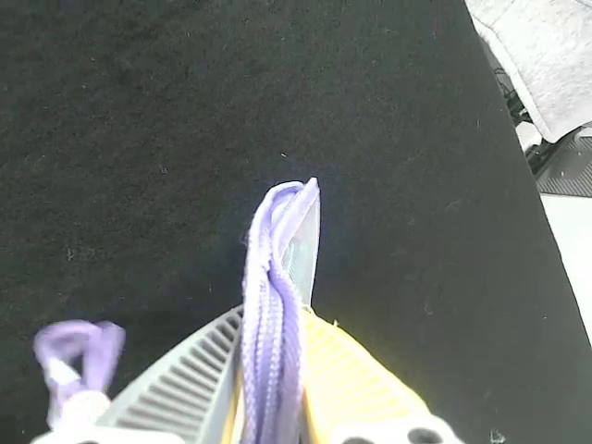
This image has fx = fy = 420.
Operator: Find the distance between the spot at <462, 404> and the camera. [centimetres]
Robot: Looks like 45.3 cm.
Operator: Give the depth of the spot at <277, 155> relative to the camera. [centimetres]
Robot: About 30.7 cm.
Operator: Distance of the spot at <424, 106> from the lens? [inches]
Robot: Close to 14.5 in.
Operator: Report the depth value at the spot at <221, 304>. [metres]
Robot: Maybe 0.303 m.
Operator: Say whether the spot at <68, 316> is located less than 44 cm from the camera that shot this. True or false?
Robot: true
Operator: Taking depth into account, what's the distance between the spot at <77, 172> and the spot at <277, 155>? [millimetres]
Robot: The distance is about 132 mm.
